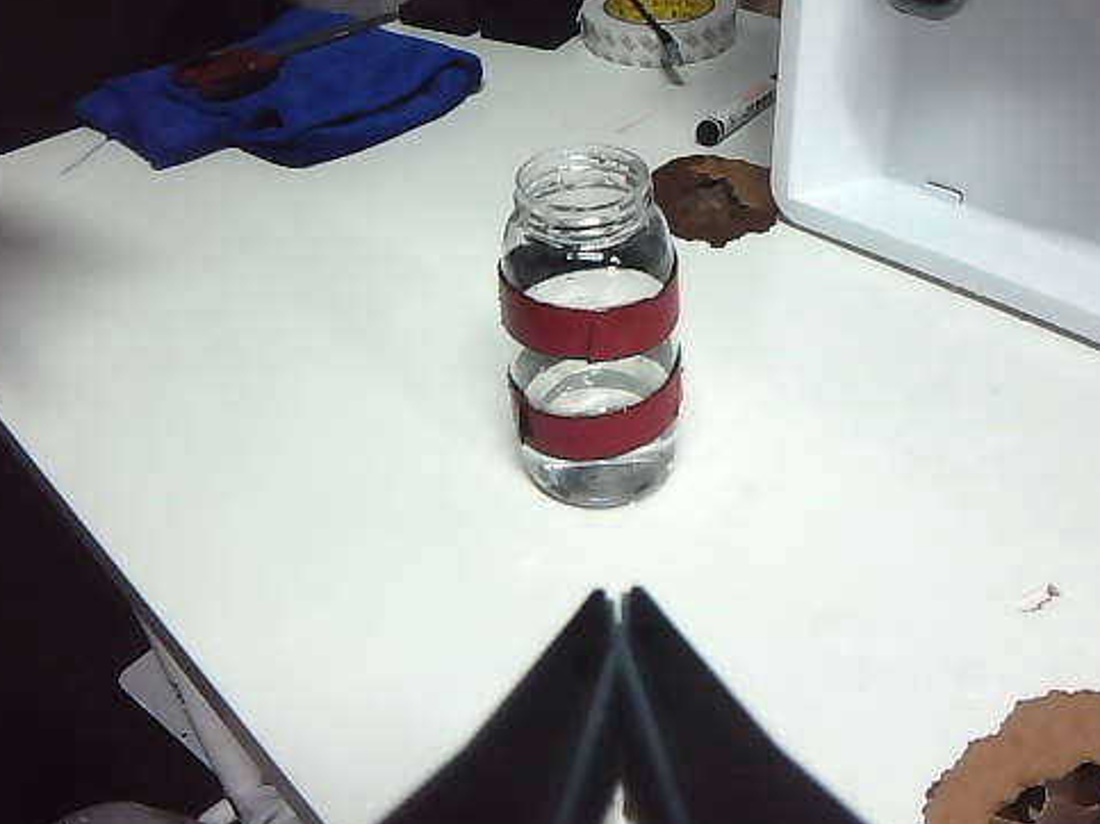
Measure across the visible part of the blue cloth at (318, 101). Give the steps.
Actual size ≈ 24.6 cm
Edges: (114, 136), (482, 73)
Size in pixels = √((482 − 114)² + (136 − 73)²) = 373 px
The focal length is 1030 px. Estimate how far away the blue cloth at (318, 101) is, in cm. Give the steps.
Distance = focal length × actual size ÷ size in pixels = 1030 × 24.6 ÷ 373 = 67.9 cm
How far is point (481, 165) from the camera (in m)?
0.638
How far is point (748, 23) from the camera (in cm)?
80.3
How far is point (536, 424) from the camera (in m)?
0.377
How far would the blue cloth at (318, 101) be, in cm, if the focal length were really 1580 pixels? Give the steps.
Distance = focal length × actual size ÷ size in pixels = 1580 × 24.6 ÷ 373 = 104.2 cm
